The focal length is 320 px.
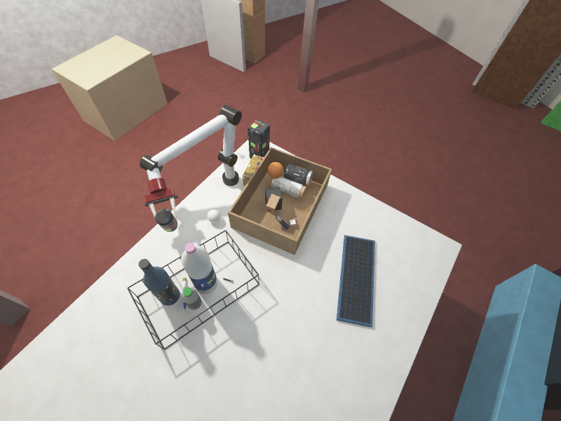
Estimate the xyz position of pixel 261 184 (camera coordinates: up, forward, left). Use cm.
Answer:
(12.0, 148.8, 9.1)

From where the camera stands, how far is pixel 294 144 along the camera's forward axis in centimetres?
256.1

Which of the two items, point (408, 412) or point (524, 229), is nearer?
point (408, 412)

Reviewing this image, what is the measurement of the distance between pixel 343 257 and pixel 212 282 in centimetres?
52.8

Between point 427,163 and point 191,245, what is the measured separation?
2157 mm

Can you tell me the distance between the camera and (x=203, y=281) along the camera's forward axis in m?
1.09

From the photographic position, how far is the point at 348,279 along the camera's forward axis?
123.8 cm

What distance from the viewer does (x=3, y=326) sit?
173.1 centimetres

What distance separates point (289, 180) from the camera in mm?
1432

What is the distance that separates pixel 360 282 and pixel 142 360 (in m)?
0.82

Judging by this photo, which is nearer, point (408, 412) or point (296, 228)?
point (296, 228)

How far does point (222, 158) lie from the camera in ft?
4.42

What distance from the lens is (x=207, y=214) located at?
4.397ft

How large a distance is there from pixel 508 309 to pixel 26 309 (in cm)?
261.6

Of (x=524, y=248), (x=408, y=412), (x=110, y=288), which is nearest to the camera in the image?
(x=110, y=288)

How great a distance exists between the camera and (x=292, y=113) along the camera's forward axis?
2763mm

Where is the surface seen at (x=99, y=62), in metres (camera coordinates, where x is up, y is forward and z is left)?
(1.061, 2.275, 1.298)

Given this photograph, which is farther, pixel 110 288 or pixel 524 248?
pixel 524 248

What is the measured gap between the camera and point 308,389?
1.04 metres

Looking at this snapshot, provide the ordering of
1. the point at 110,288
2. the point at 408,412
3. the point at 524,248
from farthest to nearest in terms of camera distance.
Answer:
the point at 524,248
the point at 408,412
the point at 110,288

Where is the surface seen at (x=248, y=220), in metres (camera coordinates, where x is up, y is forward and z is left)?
(-0.040, 1.243, 0.125)

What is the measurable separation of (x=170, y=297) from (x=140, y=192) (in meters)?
1.35

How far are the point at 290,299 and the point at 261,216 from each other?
0.39 m
